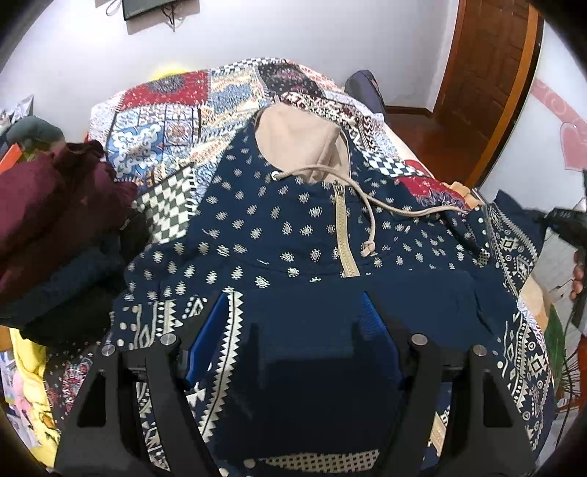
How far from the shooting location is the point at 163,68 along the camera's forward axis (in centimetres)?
84.0

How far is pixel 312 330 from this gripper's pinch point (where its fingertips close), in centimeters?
5.6

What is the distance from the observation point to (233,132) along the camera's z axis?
387mm

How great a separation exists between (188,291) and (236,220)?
0.08 m

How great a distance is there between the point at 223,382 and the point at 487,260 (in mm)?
321

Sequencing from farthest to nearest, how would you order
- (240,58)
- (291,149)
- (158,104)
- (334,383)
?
(240,58), (158,104), (291,149), (334,383)

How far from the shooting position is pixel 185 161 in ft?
0.99

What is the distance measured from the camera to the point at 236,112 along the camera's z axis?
0.42m

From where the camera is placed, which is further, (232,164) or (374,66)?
(374,66)

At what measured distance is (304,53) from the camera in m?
1.05

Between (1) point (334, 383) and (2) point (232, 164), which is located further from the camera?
(2) point (232, 164)

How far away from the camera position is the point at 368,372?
0.457ft

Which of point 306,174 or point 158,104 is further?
point 158,104

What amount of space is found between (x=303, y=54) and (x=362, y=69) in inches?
18.11

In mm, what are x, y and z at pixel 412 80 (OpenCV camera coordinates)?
(988, -1302, 1349)

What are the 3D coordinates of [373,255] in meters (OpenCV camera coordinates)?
(0.080, 0.019, 0.218)

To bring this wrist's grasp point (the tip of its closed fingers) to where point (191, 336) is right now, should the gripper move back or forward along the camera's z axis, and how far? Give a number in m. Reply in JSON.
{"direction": "back", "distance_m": 0.056}

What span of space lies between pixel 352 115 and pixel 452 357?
1.700ft

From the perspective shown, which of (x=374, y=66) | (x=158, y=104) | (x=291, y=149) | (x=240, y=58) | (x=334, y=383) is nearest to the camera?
(x=334, y=383)

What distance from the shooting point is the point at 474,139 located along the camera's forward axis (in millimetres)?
1238

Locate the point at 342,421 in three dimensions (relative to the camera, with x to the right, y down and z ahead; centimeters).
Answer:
(3.2, 12.5, 11.2)

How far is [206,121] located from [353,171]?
0.37 m

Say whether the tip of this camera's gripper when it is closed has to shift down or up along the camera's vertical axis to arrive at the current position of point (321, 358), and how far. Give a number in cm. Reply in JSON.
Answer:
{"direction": "down", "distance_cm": 5.6}

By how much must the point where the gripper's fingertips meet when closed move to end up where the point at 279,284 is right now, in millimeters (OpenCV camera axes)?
(-12, 7, 60)

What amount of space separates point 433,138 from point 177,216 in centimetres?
189.3

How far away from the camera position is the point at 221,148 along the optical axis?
30.2 centimetres

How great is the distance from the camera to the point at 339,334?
16.5cm
